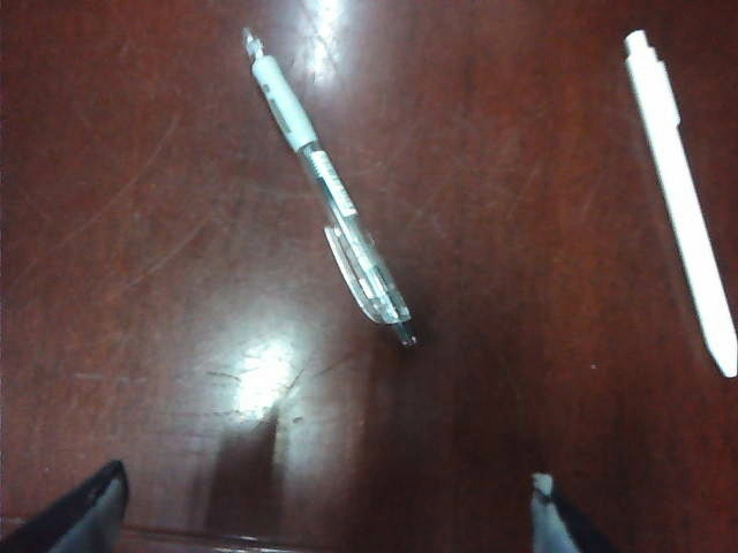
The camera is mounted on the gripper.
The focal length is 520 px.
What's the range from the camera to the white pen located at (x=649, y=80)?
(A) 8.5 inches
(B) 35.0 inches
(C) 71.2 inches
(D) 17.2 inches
A
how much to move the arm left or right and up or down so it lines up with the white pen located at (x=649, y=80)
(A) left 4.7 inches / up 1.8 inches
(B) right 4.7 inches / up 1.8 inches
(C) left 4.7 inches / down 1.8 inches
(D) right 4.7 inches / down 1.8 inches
B
